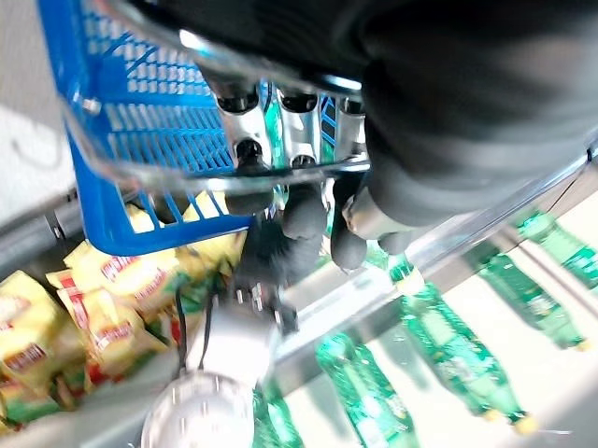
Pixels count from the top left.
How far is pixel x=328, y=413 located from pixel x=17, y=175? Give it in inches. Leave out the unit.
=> 31.2
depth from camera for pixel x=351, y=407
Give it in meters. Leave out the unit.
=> 0.383
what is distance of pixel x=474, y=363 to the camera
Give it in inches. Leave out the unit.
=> 16.9
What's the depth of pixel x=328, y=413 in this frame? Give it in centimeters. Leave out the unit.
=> 53.5
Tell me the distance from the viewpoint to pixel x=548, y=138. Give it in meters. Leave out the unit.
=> 0.049
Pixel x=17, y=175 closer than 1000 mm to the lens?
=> Yes.
